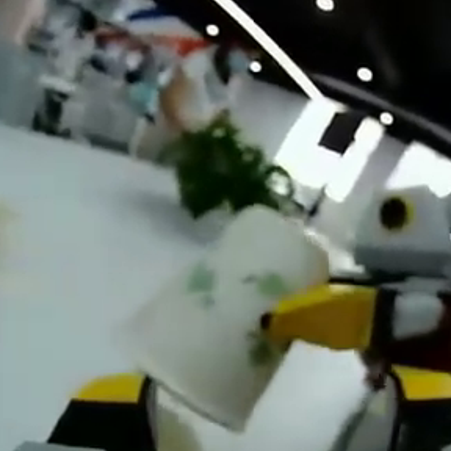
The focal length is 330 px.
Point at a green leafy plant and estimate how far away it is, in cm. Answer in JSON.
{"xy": [226, 165], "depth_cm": 78.9}
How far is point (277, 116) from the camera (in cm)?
610.2
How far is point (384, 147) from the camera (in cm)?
537.9
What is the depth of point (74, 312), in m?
0.374
